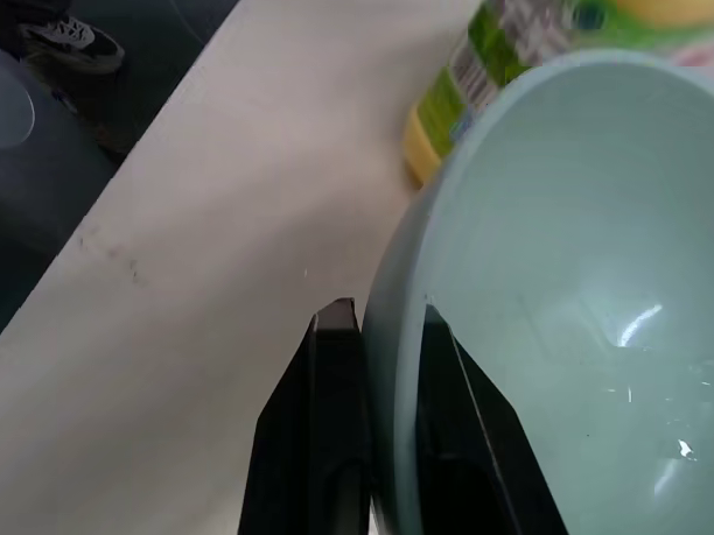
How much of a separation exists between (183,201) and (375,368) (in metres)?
0.18

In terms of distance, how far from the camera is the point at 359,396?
0.06 meters

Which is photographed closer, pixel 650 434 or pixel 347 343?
pixel 347 343

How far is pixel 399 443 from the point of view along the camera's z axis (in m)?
0.06

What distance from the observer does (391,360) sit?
6.7cm

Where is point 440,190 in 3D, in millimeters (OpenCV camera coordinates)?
(12, -11, 68)

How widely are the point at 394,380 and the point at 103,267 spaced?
177mm

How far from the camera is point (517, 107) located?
0.256ft

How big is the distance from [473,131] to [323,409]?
4.7cm

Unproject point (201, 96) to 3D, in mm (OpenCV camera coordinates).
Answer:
(-82, -90, 240)

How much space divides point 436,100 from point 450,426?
7.37 inches

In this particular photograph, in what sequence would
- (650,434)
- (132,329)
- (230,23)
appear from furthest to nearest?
(230,23), (132,329), (650,434)

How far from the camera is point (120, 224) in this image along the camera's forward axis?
0.676 feet

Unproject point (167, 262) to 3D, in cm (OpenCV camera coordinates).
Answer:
(-8.5, -0.2, 20.6)

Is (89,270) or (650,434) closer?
(650,434)

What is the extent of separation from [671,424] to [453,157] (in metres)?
0.13

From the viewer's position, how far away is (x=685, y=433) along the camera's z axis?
141 mm

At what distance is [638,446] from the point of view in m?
0.14

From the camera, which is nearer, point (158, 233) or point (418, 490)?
point (418, 490)

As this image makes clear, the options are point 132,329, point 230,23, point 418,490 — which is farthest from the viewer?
point 230,23

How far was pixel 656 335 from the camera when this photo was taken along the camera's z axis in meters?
0.14

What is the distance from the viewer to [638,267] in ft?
0.47

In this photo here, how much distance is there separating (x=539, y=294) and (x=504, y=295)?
0.01m
